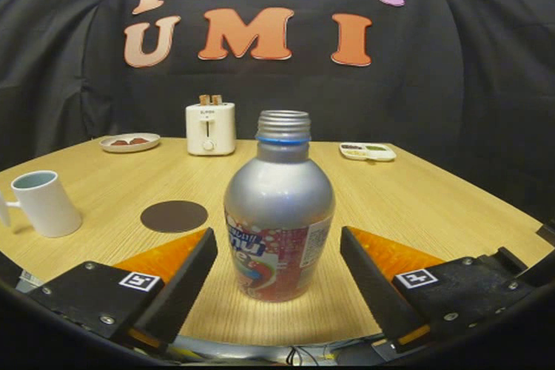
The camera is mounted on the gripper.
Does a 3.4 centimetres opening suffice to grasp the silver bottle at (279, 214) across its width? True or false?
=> False
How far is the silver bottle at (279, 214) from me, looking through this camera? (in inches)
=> Approx. 5.3 inches
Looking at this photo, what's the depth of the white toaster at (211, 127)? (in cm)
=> Approx. 63.1 centimetres
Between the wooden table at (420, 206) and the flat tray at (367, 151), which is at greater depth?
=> The flat tray
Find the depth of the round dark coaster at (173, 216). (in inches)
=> Approx. 12.4 inches
